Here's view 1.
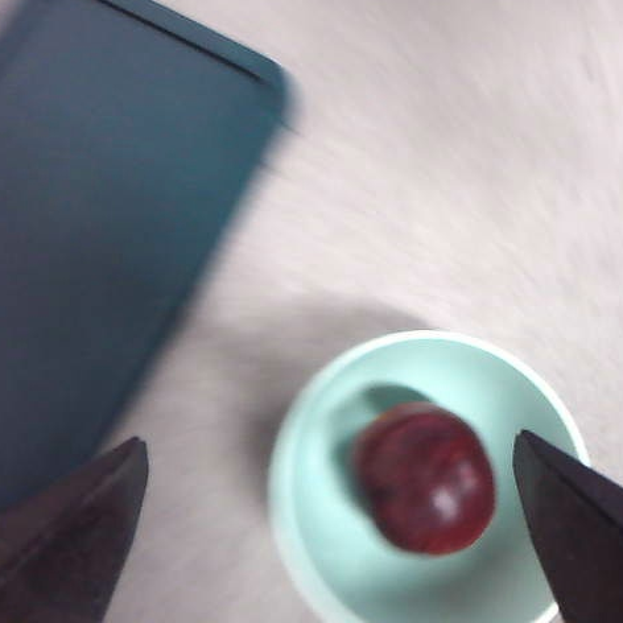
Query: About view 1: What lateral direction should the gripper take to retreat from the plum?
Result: left
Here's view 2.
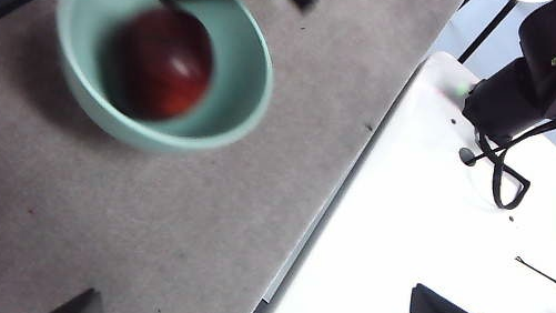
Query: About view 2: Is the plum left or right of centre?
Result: left
